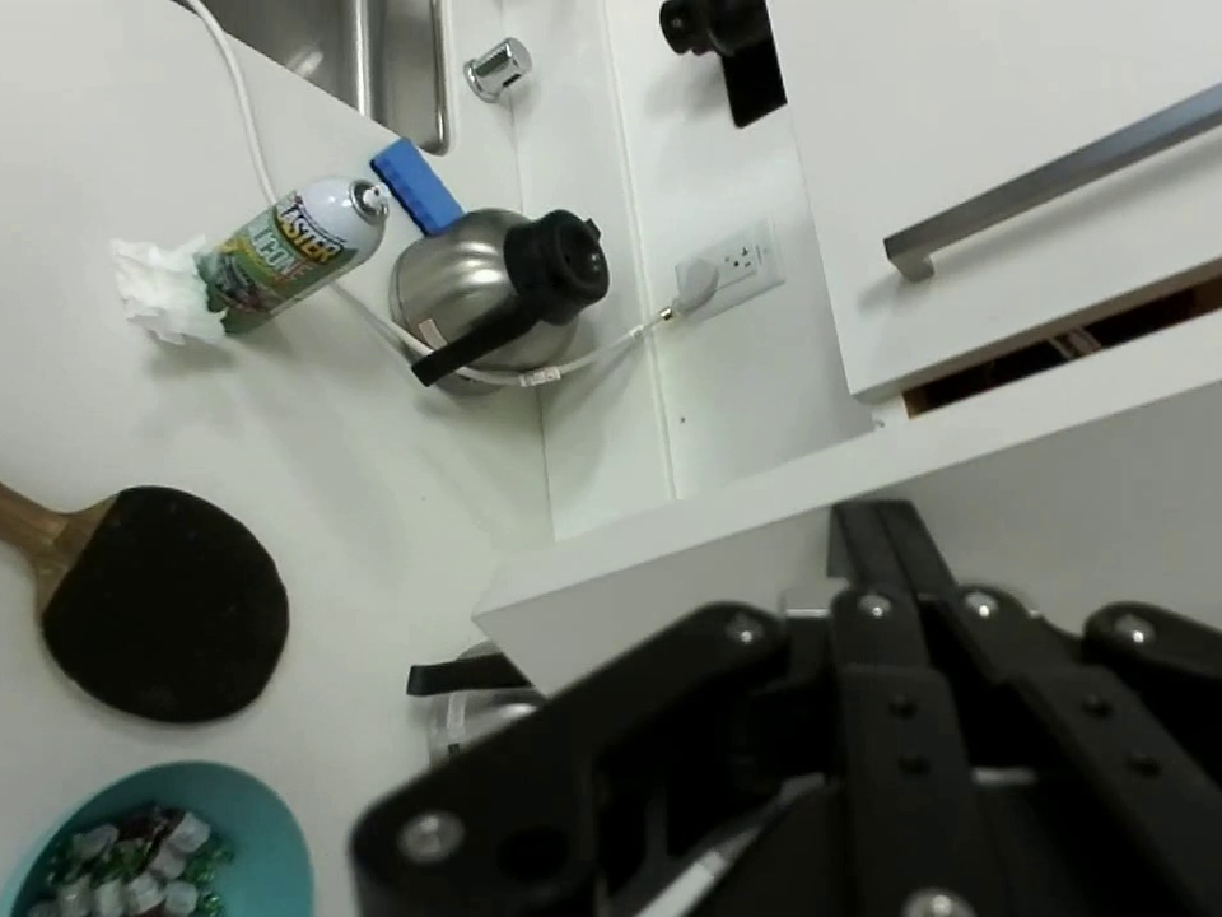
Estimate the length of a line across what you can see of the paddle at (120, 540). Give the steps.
Physical span ≈ 12.3 cm
Endpoints: (38, 623), (173, 488)
Span in the image = √((173 − 38)² + (623 − 488)²) = 191 px
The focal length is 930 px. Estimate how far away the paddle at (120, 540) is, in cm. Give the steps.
Depth = focal length × physical span ÷ span in the image = 930 × 12.3 ÷ 191 = 59.9 cm
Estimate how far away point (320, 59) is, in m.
0.951
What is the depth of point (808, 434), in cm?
86.5
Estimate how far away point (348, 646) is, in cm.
75.7
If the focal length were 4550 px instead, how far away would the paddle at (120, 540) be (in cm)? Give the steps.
Depth = focal length × physical span ÷ span in the image = 4550 × 12.3 ÷ 191 = 293.0 cm
